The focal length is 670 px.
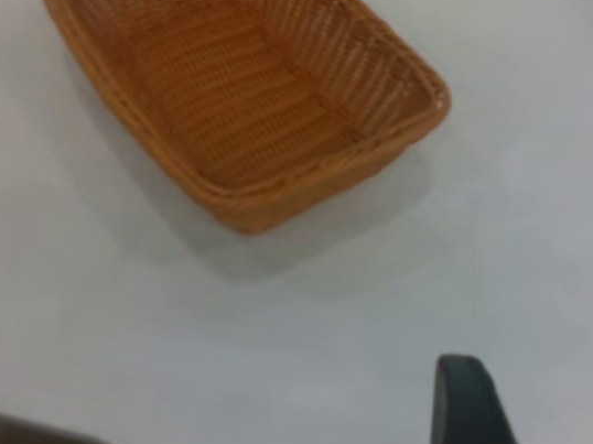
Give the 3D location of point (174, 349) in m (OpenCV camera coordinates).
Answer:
(-0.081, 0.085, 0.446)

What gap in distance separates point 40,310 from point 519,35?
0.476 meters

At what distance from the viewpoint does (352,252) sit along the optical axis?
0.491m

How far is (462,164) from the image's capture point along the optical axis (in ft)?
1.774

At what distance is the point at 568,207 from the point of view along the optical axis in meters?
0.521

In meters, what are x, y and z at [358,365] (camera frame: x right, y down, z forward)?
(0.041, 0.095, 0.444)

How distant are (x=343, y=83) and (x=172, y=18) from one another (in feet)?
0.554

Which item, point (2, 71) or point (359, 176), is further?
point (2, 71)

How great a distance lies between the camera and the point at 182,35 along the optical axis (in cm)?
59.1

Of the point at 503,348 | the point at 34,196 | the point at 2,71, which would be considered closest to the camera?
the point at 503,348

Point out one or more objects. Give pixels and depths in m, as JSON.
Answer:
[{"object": "basket", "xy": [377, 71], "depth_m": 0.515}]

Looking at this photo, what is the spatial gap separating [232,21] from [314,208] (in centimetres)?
20.6

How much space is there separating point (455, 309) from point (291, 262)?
121mm

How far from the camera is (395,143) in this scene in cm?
44.3

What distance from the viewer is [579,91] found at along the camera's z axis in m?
0.590

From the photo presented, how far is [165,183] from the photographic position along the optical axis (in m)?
0.519

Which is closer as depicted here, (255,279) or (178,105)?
(255,279)

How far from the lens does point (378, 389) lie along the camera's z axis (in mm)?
435
